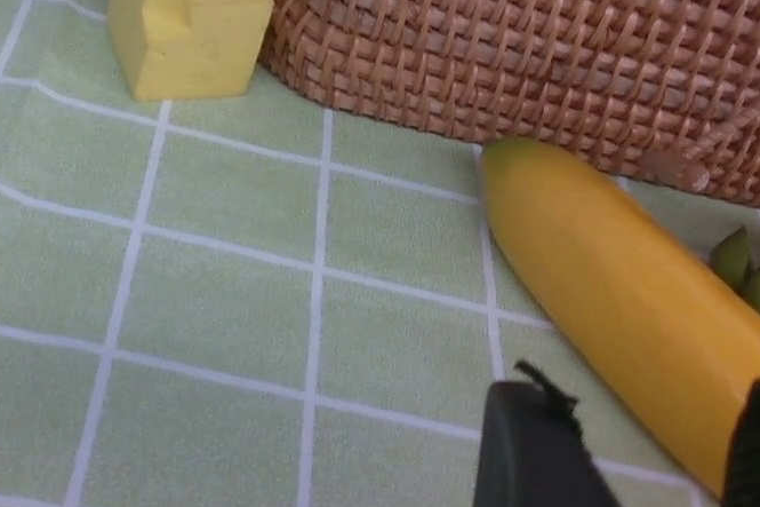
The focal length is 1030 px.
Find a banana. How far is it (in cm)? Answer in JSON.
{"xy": [658, 325], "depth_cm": 23.8}
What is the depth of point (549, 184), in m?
0.267
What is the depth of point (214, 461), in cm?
21.7
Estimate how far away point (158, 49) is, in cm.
27.3
